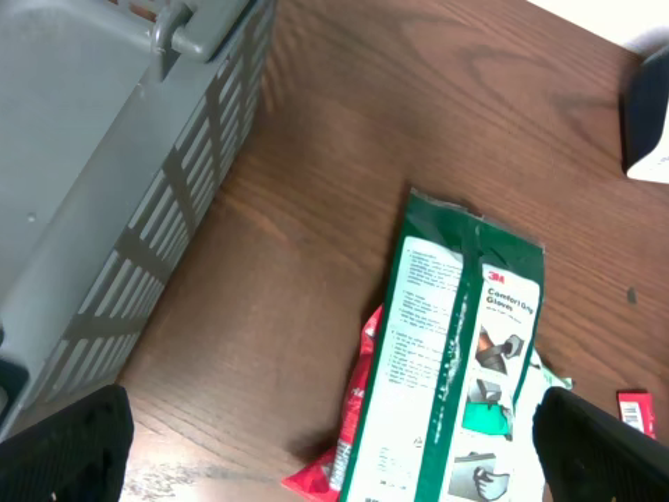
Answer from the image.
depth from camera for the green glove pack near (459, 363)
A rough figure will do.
35 cm
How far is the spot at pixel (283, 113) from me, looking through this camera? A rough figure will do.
42 cm
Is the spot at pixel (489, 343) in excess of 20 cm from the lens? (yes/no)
yes
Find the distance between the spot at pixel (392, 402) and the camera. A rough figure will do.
33 cm
